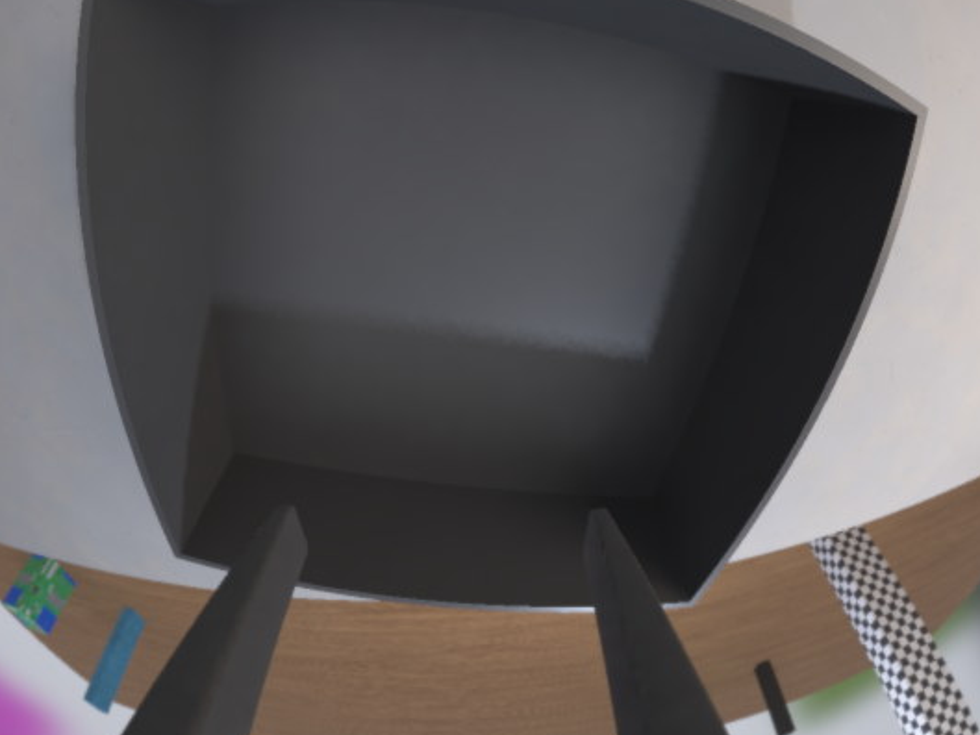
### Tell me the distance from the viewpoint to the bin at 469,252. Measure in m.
about 0.212 meters

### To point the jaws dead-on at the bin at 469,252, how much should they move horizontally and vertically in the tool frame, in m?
right by 0.003 meters, up by 0.026 meters

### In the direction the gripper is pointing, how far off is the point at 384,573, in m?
about 0.076 meters

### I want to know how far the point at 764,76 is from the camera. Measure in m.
about 0.153 meters

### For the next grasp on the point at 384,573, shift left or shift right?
left

